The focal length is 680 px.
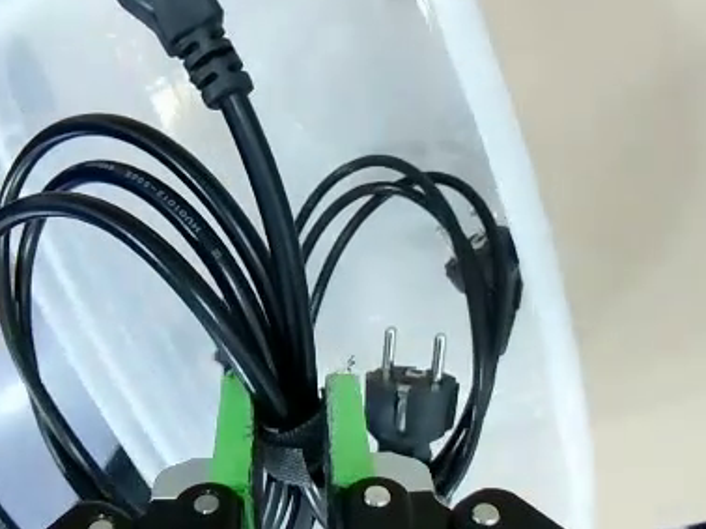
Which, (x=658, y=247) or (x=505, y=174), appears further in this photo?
(x=658, y=247)

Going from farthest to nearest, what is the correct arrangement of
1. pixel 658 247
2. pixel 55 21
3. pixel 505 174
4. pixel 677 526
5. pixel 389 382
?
pixel 677 526 → pixel 658 247 → pixel 55 21 → pixel 389 382 → pixel 505 174

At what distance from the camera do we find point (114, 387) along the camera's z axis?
1.019 feet

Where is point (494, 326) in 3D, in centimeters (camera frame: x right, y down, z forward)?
(5.8, 2.5, 27.3)

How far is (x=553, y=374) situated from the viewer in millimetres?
243

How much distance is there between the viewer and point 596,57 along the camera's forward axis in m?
0.287

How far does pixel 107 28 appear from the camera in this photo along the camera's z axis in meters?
0.309

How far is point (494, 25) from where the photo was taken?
29.2 centimetres

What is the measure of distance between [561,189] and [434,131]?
0.229ft

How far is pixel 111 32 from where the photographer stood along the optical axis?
0.313 meters

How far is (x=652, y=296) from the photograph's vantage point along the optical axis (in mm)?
337

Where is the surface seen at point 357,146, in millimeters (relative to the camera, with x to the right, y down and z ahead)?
(3, -58, 330)

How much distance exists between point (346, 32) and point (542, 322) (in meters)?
0.162

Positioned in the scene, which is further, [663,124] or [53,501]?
[53,501]

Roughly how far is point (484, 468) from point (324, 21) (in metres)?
0.292

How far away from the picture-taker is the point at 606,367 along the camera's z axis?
365 mm

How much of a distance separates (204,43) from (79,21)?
196 mm

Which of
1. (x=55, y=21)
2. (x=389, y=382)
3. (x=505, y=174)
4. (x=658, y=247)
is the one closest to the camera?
(x=505, y=174)

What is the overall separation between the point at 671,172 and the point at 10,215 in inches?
11.28

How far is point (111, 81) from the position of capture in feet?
1.068

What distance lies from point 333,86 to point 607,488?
0.307 m

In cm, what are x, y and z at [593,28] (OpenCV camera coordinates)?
(11.0, -10.5, 28.1)

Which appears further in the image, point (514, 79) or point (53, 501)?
point (53, 501)
